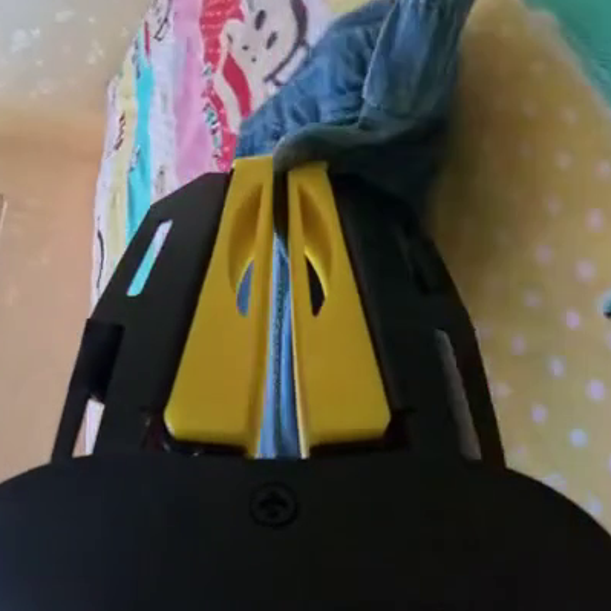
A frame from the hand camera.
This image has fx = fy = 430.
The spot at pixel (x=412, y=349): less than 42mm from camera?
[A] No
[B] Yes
A
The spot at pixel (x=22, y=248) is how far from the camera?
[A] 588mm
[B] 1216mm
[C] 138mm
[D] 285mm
B
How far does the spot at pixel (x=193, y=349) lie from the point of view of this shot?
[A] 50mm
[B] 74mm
B
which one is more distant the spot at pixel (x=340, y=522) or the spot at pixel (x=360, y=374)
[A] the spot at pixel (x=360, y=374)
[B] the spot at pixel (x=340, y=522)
A
